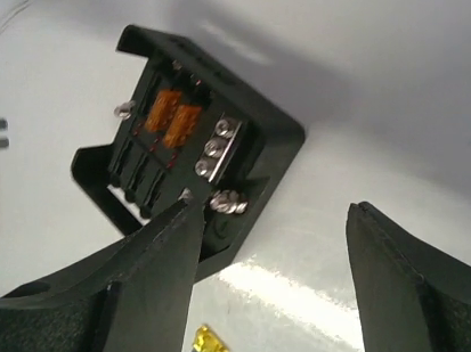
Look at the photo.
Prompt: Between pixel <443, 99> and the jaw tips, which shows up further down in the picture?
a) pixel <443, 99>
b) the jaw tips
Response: b) the jaw tips

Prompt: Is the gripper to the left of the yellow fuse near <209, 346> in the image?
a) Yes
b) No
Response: b) No

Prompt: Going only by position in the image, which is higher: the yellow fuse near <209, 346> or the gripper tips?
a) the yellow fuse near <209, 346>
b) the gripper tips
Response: b) the gripper tips

